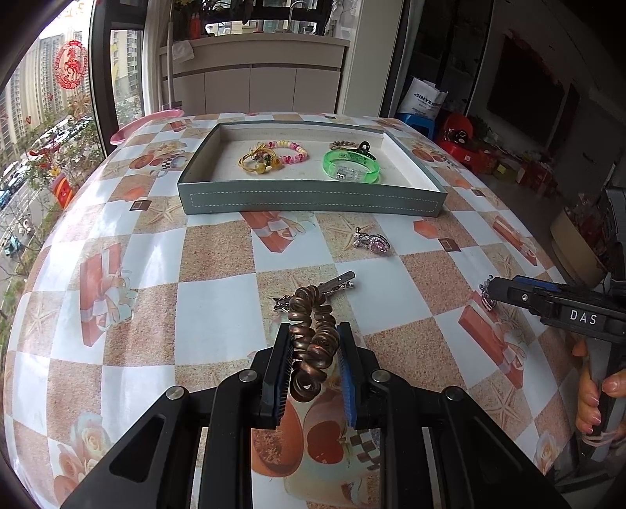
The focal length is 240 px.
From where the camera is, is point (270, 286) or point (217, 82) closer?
point (270, 286)

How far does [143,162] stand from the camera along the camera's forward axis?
278 millimetres

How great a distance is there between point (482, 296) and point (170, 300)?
27.3 cm

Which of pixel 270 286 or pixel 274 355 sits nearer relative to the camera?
pixel 274 355

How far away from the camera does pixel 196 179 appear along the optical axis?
23.7 centimetres

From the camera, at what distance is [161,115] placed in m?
0.885

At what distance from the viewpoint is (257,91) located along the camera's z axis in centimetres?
119.6

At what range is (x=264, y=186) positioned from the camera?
207mm

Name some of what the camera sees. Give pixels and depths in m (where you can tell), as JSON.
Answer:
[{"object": "tabletop", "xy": [219, 298], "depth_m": 0.163}, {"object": "springy brown coil hair tie", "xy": [313, 337]}]

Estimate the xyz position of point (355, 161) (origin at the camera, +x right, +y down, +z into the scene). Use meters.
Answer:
(0.057, -0.152, 0.319)

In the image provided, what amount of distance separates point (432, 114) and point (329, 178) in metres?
1.729

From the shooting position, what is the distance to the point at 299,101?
1.314 m

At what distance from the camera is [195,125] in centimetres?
40.4

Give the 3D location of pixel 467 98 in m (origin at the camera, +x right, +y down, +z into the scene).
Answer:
(1.459, -1.628, 1.547)

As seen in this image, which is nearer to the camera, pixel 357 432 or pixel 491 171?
pixel 357 432

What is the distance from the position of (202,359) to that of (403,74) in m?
1.762

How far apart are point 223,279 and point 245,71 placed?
1536mm

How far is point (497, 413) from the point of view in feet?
0.391
